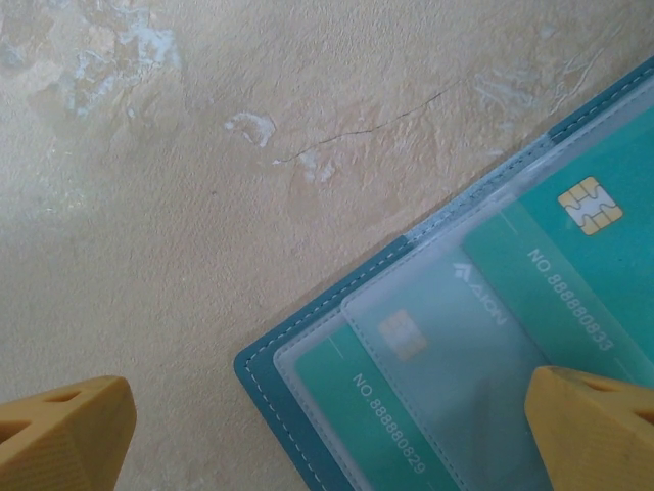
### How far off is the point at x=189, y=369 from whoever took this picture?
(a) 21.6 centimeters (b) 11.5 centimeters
(b)

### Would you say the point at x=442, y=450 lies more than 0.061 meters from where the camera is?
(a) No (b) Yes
(b)

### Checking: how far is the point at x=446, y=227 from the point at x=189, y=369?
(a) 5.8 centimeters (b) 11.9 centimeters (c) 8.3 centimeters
(c)

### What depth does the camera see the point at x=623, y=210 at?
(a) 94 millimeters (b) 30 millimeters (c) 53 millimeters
(a)

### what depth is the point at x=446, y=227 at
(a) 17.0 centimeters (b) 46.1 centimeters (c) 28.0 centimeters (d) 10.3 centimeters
(d)

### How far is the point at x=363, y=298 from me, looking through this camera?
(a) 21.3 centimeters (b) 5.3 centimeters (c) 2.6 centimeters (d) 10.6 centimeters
(d)

